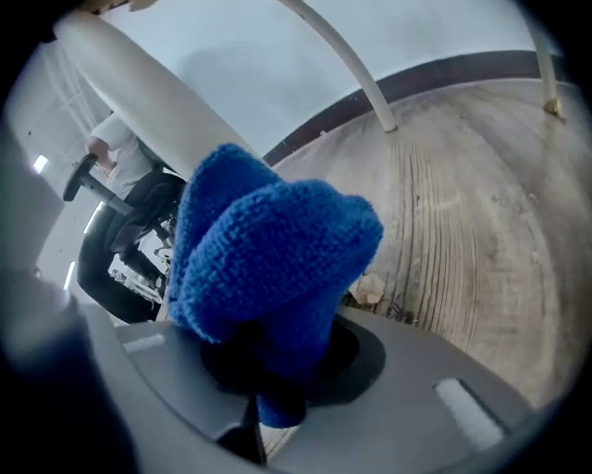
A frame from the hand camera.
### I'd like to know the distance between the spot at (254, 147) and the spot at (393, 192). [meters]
0.890 meters

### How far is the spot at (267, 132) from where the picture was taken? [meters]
0.654 meters

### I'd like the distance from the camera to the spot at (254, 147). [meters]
0.781 meters

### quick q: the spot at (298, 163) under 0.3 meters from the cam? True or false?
false

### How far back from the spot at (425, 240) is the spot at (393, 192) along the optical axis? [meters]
0.050 meters

